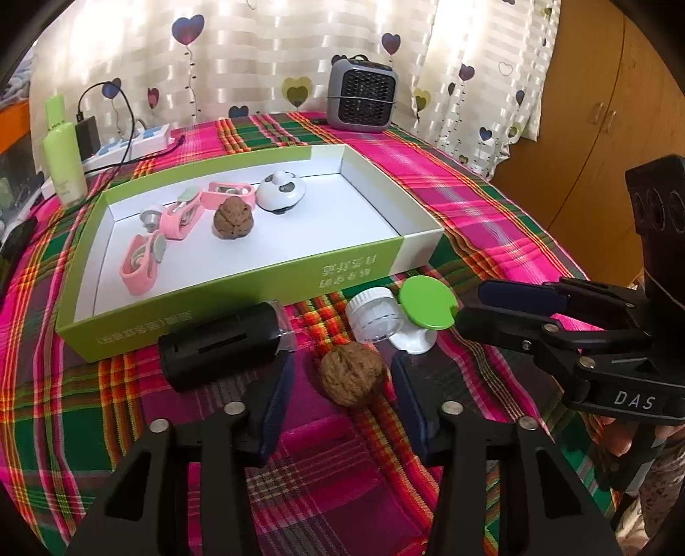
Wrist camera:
Input: Ignore everything else; how wide is the wrinkled brown walnut, in inches?
Output: The width across the wrinkled brown walnut works out to 1.2 in.
Input: How far back from the lens is the white domed gadget, in inches?
Output: The distance between the lens and the white domed gadget is 7.6 in.
Input: Estimate, in the real 3D scene, the distance from the plaid tablecloth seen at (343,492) to the shallow green-and-white cardboard box seen at (240,295). Measure in inches.
Output: The actual distance between the plaid tablecloth and the shallow green-and-white cardboard box is close to 4.1 in.
